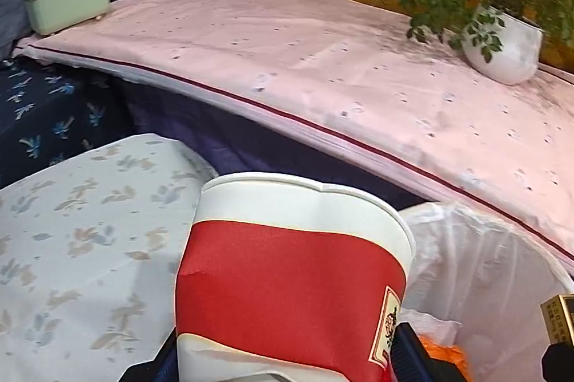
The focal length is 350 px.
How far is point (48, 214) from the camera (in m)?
0.277
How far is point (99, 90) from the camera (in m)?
0.586
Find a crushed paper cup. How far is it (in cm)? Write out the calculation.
Location: (292, 276)
Endpoints: (177, 280), (393, 330)
Span in the image = sqrt((393 - 177)^2 + (330 - 280)^2) = 222 px
Physical span ≈ 7.1 cm
Distance from the camera = focal length * physical span / span in the image = 350 * 7.1 / 222 = 11.2 cm
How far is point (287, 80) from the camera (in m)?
0.373
